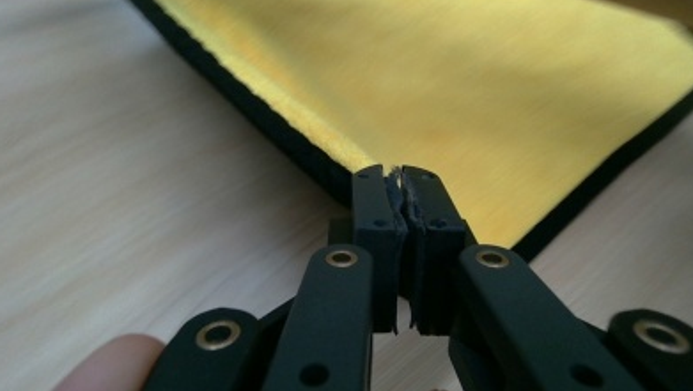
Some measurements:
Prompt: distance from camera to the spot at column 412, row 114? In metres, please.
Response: About 0.219 m.

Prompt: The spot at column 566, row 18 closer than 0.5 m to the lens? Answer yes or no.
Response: yes

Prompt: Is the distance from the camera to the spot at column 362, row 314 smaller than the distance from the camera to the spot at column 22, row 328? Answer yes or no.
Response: yes

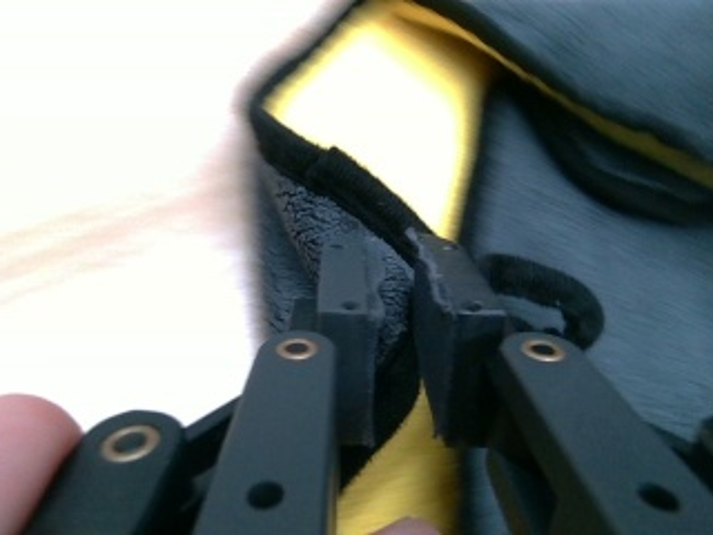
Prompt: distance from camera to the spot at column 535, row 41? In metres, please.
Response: About 0.173 m.

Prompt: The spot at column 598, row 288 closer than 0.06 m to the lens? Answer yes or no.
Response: no

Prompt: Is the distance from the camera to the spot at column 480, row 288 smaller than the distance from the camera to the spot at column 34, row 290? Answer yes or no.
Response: yes

